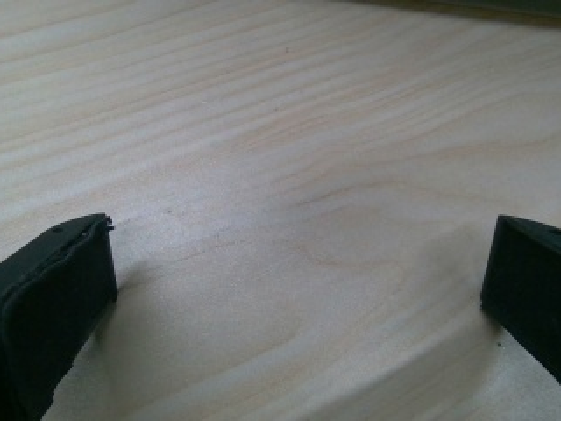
Estimate how far the spot at pixel (118, 318) lies from the spot at pixel (21, 267) in the physical scene. Round it. Reply in plain English. Answer: Taking depth into account, the spot at pixel (21, 267) and the spot at pixel (118, 318) are 3cm apart.
What's the depth to the spot at pixel (21, 267)? Round it. Reply in plain English. Answer: The camera is separated from the spot at pixel (21, 267) by 6cm.
I'd like the distance from the camera to the spot at pixel (458, 376). Round it. Reply in plain English. Answer: In camera coordinates, the spot at pixel (458, 376) has a depth of 9cm.
Measure the spot at pixel (37, 144) to the spot at pixel (402, 164), straight line. Round it. Reply in plain English. Answer: Taking depth into account, the spot at pixel (37, 144) and the spot at pixel (402, 164) are 11cm apart.
